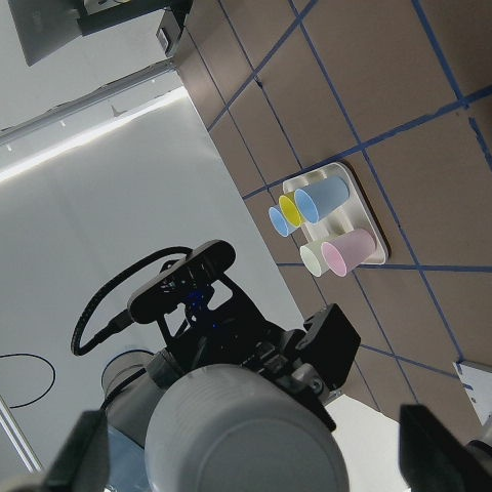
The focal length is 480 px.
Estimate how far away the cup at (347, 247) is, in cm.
90.6
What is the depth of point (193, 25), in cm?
119.0
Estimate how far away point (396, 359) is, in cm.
109.1
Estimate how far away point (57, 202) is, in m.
2.231
